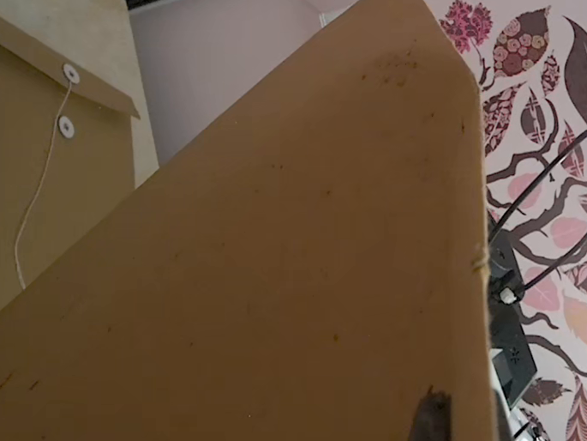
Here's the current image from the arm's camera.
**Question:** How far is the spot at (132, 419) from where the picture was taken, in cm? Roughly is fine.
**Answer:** 16 centimeters

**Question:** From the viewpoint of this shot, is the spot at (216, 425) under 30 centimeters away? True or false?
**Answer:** true

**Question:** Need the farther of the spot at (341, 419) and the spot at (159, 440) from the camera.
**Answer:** the spot at (159, 440)

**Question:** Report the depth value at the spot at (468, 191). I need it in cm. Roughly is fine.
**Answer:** 12 centimeters

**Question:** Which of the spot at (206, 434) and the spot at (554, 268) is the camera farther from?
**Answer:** the spot at (554, 268)

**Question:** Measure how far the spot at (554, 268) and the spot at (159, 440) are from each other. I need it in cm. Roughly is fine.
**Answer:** 76 centimeters

